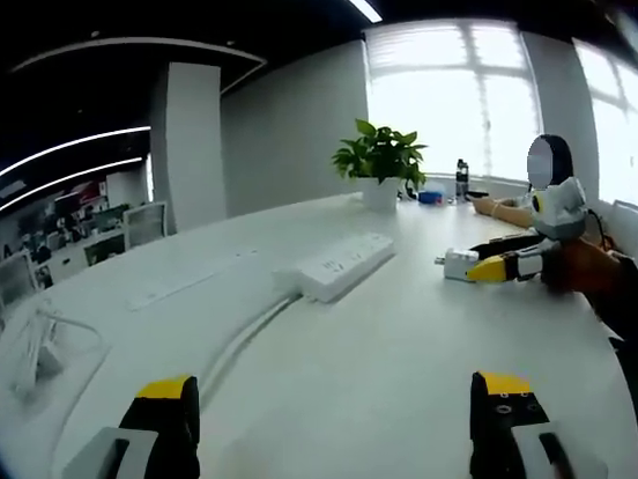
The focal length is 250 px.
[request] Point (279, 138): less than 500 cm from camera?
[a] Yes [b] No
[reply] [a] Yes
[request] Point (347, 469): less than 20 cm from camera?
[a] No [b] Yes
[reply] [b] Yes
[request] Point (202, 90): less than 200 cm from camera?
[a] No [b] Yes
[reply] [a] No
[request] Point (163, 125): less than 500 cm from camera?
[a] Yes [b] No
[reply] [a] Yes
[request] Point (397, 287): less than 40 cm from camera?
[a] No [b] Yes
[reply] [b] Yes
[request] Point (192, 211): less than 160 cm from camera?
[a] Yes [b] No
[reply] [b] No
